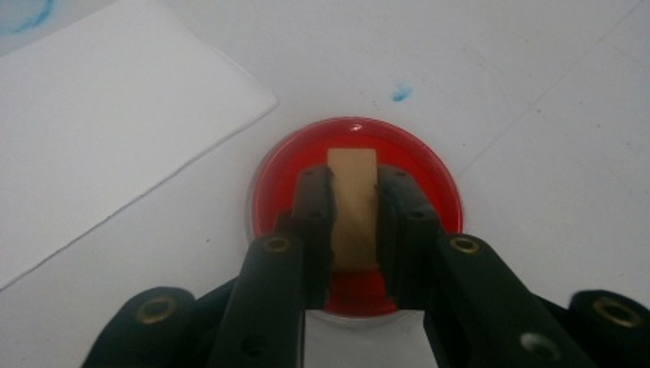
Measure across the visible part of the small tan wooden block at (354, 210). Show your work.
Real span ~ 3.6 cm
Endpoints: (352, 150), (356, 269)
Span in pixels = sqrt((356 - 352)**2 + (269 - 150)**2) = 119 px
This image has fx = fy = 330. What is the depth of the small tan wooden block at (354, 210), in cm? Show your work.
Depth = focal length * real span / span in pixels = 330 * 3.6 / 119 = 10.0 cm
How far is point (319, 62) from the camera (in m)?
0.167
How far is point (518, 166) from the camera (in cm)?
14.8
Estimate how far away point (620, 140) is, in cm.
15.7
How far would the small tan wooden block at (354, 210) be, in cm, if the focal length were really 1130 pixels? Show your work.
Depth = focal length * real span / span in pixels = 1130 * 3.6 / 119 = 34.2 cm
